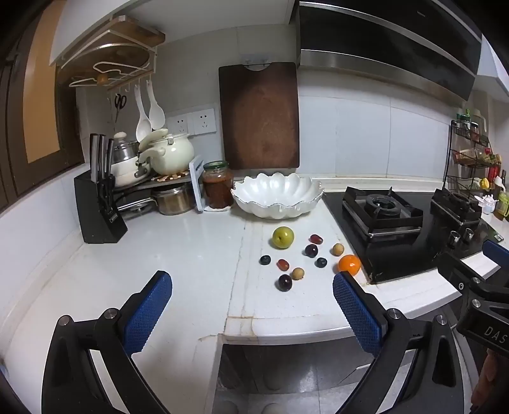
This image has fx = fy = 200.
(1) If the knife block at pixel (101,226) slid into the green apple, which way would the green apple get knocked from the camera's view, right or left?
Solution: right
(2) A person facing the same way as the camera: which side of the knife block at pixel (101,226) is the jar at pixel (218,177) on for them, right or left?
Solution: right
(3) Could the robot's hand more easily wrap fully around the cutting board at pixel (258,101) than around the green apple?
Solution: no
